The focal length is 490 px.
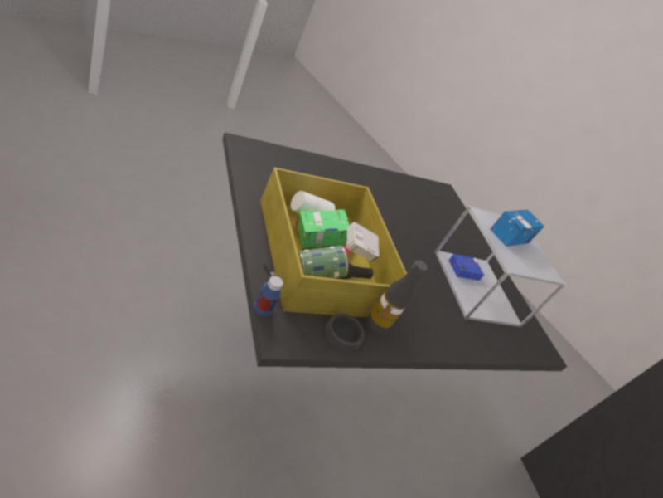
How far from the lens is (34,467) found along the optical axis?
1.469m

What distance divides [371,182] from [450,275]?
45.7 cm

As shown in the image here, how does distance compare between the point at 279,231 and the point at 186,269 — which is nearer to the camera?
the point at 279,231

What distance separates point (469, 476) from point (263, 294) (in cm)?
152.3

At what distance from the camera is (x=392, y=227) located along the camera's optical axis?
5.227ft

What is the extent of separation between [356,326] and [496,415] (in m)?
1.571

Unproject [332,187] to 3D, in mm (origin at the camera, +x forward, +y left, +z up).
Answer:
(1428, -4, 178)

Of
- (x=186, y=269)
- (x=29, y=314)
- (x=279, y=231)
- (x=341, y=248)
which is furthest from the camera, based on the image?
(x=186, y=269)

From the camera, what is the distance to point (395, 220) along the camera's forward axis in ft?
5.351

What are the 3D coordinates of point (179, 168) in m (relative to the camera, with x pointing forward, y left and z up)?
(2.776, 0.863, 0.459)

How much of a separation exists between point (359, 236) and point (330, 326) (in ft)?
0.809

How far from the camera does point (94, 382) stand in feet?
5.655

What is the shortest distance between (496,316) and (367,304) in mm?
484

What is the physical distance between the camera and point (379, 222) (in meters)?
1.373

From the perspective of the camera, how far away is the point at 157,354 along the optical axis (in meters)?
1.897

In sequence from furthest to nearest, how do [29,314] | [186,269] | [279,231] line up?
[186,269]
[29,314]
[279,231]

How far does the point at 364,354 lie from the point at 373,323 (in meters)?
0.082

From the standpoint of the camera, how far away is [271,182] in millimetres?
1338

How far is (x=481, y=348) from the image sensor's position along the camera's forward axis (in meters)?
1.336

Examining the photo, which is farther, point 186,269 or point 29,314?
point 186,269

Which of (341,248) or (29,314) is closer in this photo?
(341,248)

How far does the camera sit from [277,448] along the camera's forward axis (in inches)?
71.74

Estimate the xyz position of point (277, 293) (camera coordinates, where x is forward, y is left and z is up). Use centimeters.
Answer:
(106.7, 11.8, -9.7)
